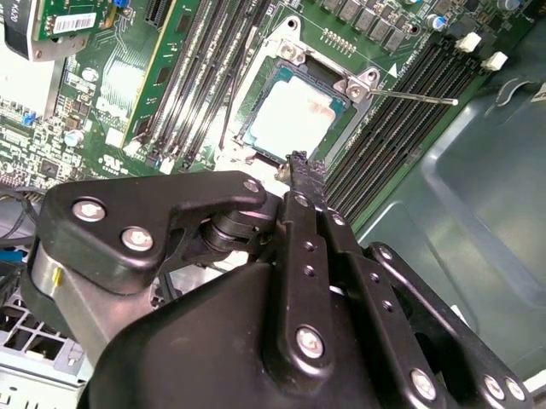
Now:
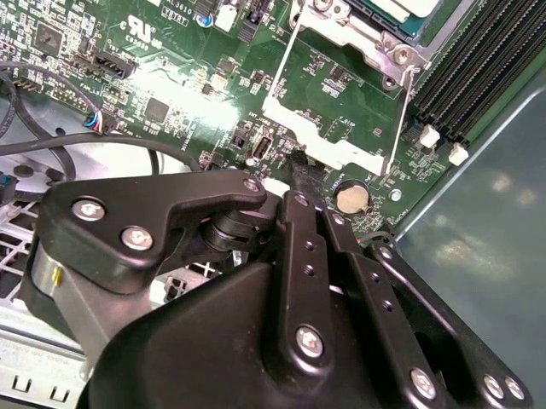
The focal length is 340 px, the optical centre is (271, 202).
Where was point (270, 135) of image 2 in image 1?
hidden
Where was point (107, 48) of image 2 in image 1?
[90, 173]
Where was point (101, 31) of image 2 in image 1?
[85, 164]
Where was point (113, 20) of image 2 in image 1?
[93, 157]
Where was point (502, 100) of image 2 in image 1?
[374, 204]
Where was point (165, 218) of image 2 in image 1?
on the gripper
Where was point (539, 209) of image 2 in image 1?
hidden
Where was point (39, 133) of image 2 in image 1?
hidden
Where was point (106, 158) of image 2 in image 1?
hidden
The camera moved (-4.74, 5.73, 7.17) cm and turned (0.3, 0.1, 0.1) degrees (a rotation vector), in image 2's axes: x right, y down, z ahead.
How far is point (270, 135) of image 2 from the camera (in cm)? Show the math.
Same point in image 1: hidden, so can't triangulate
Estimated depth: about 18.6 cm
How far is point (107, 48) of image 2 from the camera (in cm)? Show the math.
Same point in image 1: (90, 173)
Lens distortion: small
Corrected for the turn = (90, 173) rotated by (-0.3, -0.1, -0.1) degrees = (89, 175)
Parallax in y = 175 - 48 = 127 px
Pixels from centre = 175 - 202 = -27 px
Depth = (focal length * move down - pixels from centre * move ahead) / parallax = (340 * 5.73 - (-27) * 7.17) / 127 = (1948.2 - (-193.59)) / 127 = 2141.79 / 127 = 16.9 cm
